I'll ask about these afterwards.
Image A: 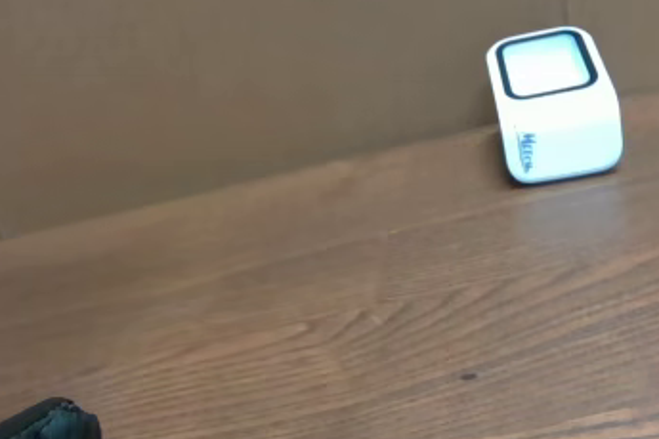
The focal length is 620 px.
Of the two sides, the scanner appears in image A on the right.
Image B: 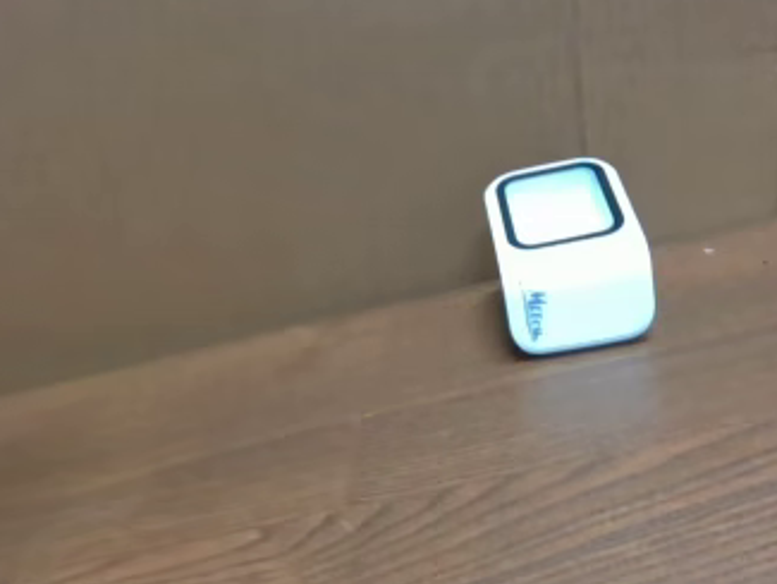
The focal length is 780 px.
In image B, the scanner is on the right.
